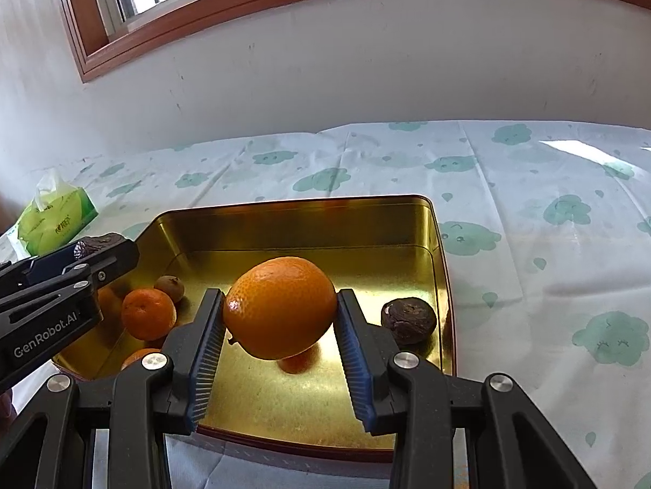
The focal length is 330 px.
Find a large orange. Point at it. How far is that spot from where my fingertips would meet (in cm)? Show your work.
Where the fingertips would meet: pixel (282, 305), depth ~ 12.9 cm
Large orange: pixel (282, 305), depth ~ 10.0 cm
Ahead = object depth - fingertip depth = 10.0 - 12.9 = -2.9 cm
Right of the fingertips ~ 0.0 cm
Down from the fingertips ~ -0.8 cm
Distance = sqrt(ahead**2 + right**2 + down**2) = sqrt((-2.9)**2 + 0.0**2 + (-0.8)**2) = 3.0 cm
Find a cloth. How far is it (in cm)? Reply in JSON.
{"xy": [551, 269], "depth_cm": 18.2}
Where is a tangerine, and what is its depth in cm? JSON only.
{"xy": [147, 309], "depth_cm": 21.5}
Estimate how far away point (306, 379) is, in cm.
17.8
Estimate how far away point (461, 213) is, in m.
0.27
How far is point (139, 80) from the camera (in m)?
0.74
